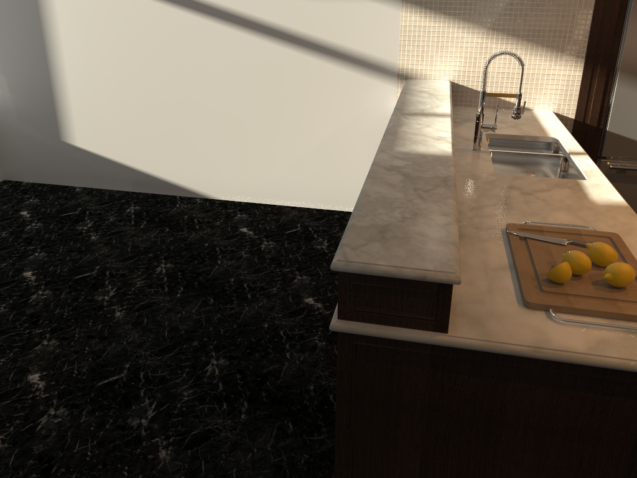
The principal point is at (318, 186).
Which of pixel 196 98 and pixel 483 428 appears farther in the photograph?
pixel 196 98

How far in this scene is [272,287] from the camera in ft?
11.1

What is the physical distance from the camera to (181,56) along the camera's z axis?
432 cm

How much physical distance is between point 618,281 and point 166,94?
371cm

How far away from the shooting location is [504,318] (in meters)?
1.49

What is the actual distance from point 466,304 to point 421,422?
361mm

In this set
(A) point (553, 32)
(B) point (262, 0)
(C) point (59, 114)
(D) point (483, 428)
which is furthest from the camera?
(C) point (59, 114)

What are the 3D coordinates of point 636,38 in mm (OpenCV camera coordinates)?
(2083, -971, 3602)

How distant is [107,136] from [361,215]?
3.64m

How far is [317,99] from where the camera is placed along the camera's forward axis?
4.21 meters

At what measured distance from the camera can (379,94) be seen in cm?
409

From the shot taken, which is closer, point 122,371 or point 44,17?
point 122,371

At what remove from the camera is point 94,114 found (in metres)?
4.67

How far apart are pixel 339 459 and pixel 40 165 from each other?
170 inches

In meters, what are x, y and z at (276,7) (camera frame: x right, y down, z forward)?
(-0.31, -1.32, 4.04)

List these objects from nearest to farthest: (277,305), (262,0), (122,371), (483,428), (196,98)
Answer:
1. (483,428)
2. (122,371)
3. (277,305)
4. (262,0)
5. (196,98)

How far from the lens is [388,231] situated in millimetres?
1575

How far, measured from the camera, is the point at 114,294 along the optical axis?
3.28 meters

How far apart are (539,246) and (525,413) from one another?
0.59 metres

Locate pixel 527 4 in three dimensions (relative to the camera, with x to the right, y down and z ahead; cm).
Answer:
(140, -122, 367)

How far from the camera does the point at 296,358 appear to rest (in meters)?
2.73

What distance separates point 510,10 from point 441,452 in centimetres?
304
